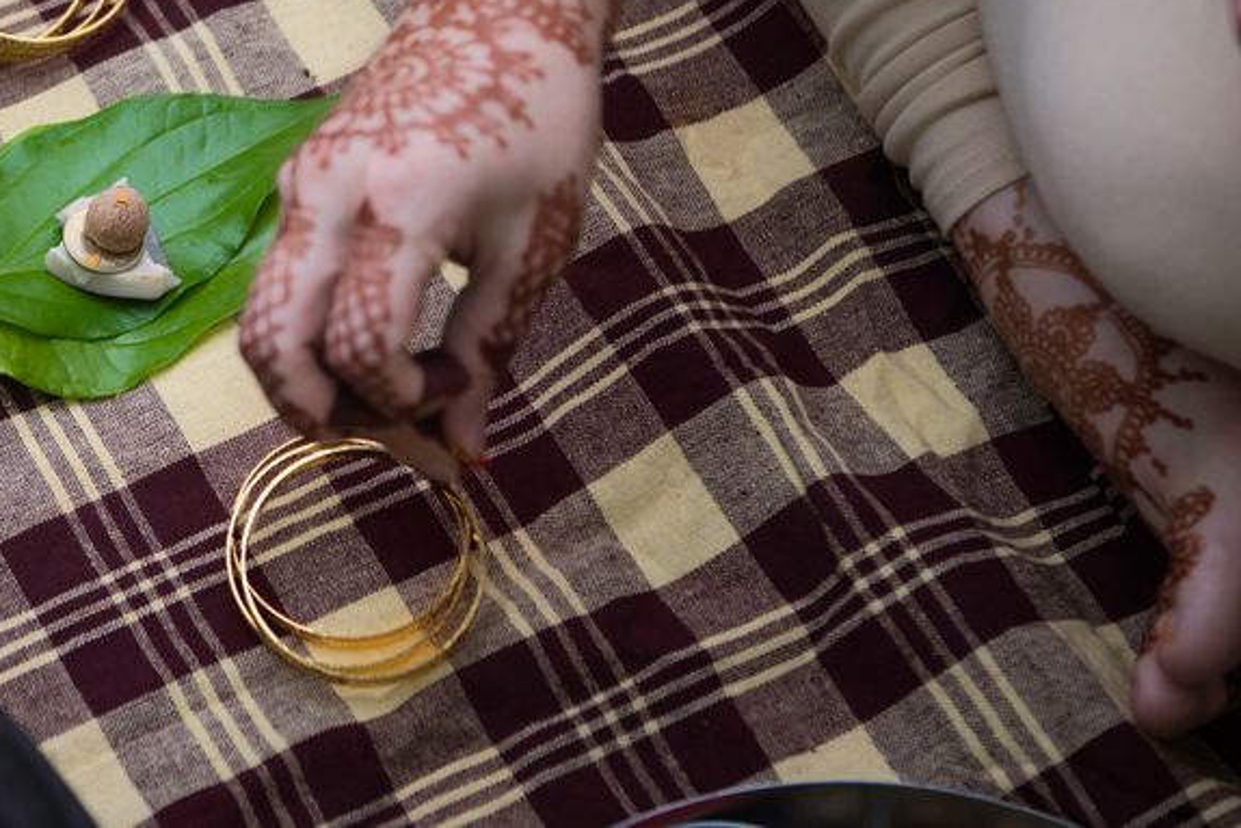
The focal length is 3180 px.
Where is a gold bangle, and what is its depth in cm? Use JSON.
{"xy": [351, 647], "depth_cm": 77.9}
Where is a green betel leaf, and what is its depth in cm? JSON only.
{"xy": [81, 161], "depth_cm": 84.0}
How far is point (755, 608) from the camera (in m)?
0.794
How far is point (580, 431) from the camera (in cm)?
81.6
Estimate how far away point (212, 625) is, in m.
0.787
